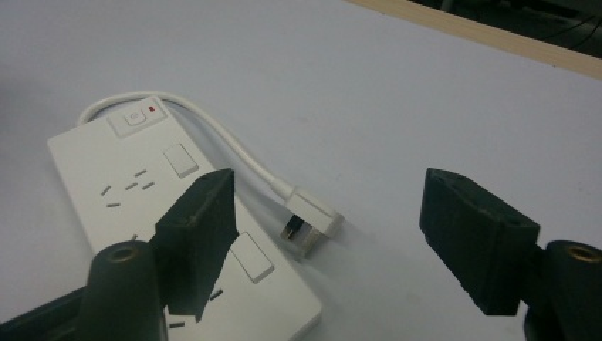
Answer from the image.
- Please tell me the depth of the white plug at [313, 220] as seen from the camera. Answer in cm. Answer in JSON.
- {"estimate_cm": 18.7}
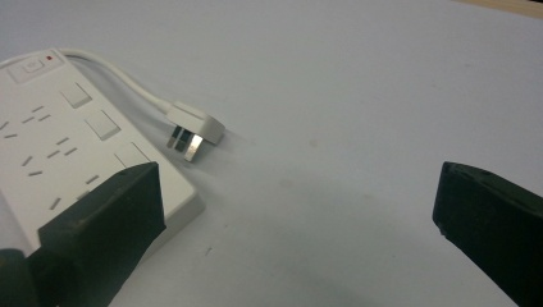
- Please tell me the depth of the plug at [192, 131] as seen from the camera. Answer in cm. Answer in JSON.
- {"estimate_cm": 19.2}
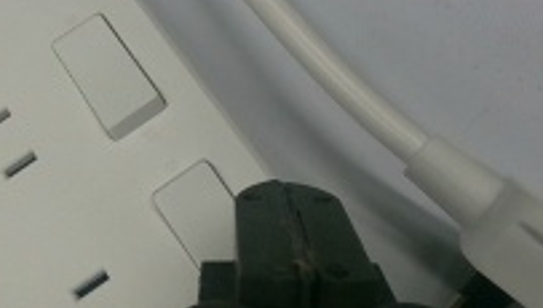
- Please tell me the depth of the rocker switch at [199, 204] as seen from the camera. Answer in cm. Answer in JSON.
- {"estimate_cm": 11.5}
